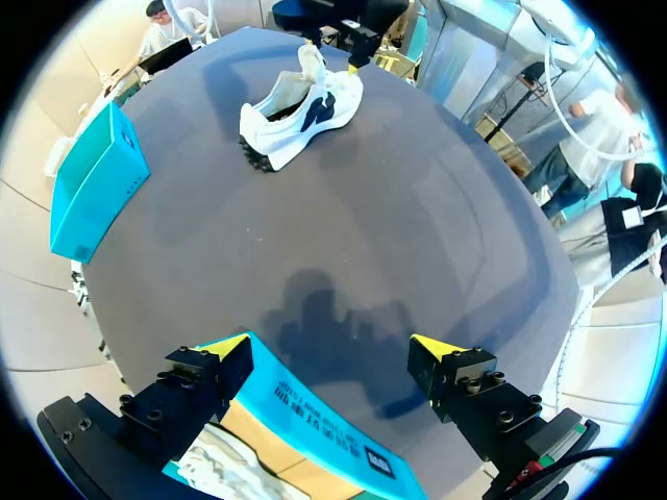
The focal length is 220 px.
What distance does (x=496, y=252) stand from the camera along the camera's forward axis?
0.335 meters

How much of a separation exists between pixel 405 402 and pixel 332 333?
0.167 m

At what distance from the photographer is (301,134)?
32.9cm

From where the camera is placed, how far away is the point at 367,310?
30.5cm

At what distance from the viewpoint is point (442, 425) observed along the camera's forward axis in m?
0.262

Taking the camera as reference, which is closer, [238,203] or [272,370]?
[272,370]

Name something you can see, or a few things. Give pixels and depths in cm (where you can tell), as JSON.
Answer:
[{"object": "shoebox wall", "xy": [312, 428], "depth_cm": 18.1}, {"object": "white shoe", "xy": [303, 109], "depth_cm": 28.4}, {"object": "teal box", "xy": [94, 182]}]

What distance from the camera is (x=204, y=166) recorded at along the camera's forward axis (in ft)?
1.146

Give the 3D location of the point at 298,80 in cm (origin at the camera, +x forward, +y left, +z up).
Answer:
(28.8, 5.7, 29.9)

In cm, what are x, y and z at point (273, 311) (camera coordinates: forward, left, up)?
(29.9, 8.3, -8.1)

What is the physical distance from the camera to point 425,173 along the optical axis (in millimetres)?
361

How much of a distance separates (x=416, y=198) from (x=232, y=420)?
478 mm

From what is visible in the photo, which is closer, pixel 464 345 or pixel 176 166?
pixel 464 345

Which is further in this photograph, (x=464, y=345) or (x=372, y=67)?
(x=372, y=67)

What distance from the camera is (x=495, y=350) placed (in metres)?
0.295

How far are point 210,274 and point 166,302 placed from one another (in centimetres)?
10.5

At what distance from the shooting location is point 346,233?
1.079 feet

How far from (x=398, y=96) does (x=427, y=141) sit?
0.153m
